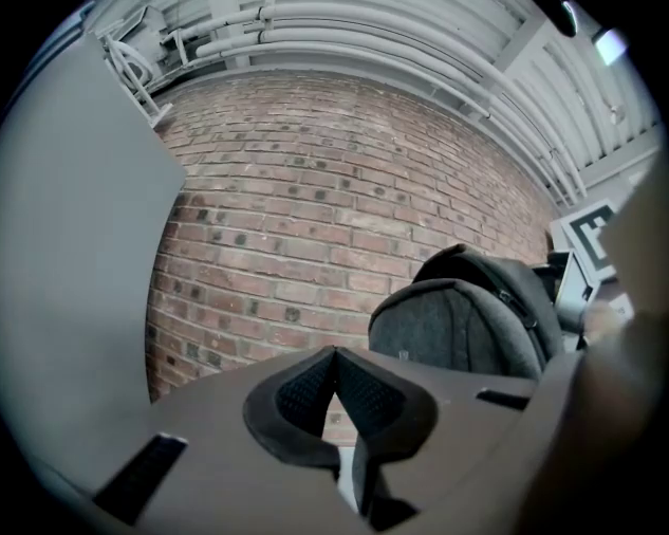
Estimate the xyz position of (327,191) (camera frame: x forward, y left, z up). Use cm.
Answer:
(46.3, 2.2, 23.3)

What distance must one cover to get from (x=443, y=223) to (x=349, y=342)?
0.509 m

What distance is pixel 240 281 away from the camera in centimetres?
39.3

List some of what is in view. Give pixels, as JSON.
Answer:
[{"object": "backpack", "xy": [460, 326]}]

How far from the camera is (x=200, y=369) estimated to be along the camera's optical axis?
337 millimetres

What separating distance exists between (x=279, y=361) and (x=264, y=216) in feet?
1.438

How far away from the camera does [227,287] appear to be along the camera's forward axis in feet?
1.269

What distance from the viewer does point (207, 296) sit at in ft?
1.231

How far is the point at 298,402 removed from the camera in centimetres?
6.5

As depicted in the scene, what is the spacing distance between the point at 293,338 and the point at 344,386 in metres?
0.335

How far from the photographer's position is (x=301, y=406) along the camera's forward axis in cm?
6.7

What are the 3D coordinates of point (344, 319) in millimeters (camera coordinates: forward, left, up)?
(410, -25, -139)

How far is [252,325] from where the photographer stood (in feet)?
1.248

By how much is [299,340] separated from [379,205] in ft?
1.513

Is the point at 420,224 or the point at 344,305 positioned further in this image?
the point at 420,224

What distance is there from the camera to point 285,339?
0.385 metres
